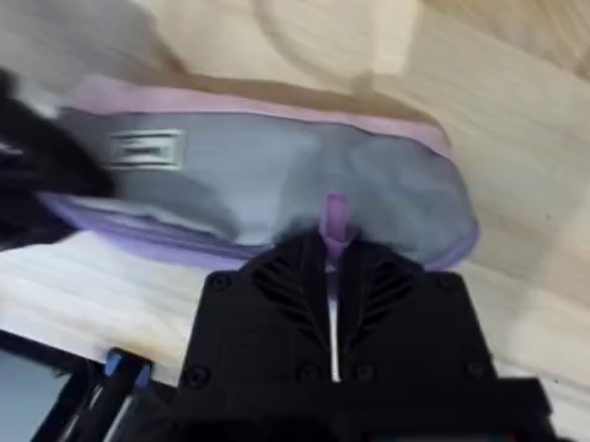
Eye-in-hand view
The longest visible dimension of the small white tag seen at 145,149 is 4 centimetres.
